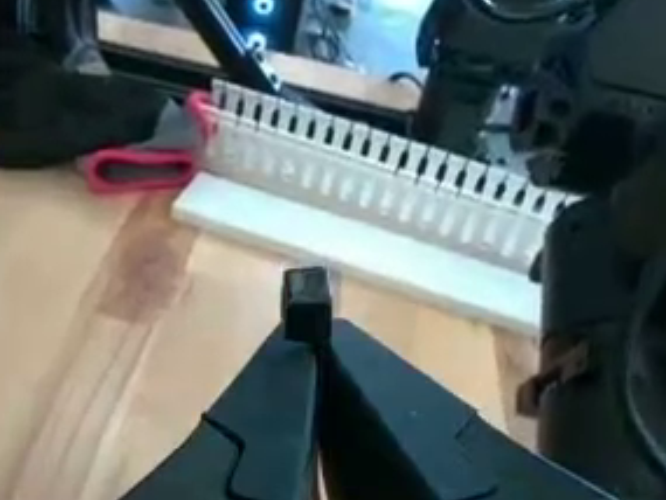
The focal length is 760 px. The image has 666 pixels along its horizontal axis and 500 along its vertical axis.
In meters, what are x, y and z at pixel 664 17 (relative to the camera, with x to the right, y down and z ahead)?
(0.113, -0.080, 0.269)

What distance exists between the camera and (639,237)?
0.723 feet

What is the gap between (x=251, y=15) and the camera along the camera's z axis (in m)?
2.329

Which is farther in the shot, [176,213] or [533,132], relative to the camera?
[176,213]

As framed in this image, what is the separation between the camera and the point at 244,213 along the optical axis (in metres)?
0.498

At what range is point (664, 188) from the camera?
0.688 feet

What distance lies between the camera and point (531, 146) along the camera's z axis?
0.271m

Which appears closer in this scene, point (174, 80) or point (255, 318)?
point (255, 318)

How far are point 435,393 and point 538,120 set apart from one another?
206 mm

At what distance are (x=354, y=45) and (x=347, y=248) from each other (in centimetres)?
241.5

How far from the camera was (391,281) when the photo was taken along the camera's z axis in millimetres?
483

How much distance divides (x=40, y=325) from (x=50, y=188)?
129mm

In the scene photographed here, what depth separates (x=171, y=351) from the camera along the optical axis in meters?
0.394

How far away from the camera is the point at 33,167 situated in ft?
1.608

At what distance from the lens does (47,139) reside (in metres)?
0.491

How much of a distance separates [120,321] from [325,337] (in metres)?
0.326

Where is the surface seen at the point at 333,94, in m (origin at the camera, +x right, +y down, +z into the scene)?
(-0.002, -0.134, 0.657)

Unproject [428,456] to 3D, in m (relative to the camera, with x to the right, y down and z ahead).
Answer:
(0.008, 0.018, 0.068)

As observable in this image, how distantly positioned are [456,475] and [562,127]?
0.221m

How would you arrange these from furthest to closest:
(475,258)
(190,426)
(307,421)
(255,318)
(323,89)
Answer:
(323,89) > (475,258) > (255,318) > (190,426) > (307,421)

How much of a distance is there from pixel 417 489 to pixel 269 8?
2.389 metres

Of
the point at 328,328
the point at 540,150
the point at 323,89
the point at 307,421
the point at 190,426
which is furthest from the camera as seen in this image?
the point at 323,89

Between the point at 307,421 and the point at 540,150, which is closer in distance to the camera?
the point at 307,421
